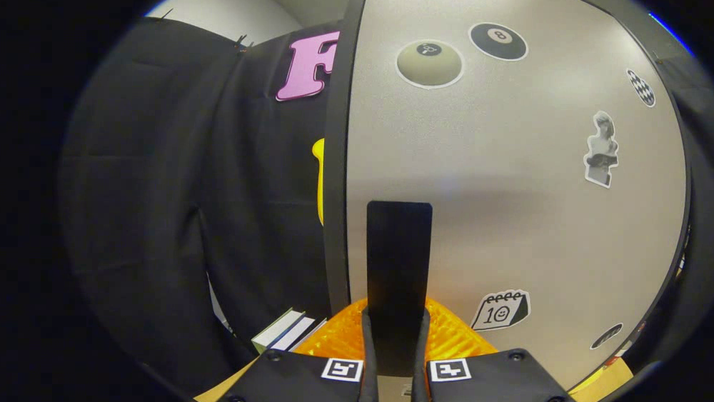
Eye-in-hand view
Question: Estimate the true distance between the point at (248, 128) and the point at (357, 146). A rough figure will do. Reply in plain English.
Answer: The segment joining the point at (248, 128) and the point at (357, 146) has a length of 72 cm.

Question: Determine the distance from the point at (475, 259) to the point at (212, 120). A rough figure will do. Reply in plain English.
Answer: Straight-line distance, the point at (475, 259) to the point at (212, 120): 99 cm.

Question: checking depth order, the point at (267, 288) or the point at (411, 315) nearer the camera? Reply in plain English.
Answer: In the depth comparison of the point at (267, 288) and the point at (411, 315), the closer one is the point at (411, 315).

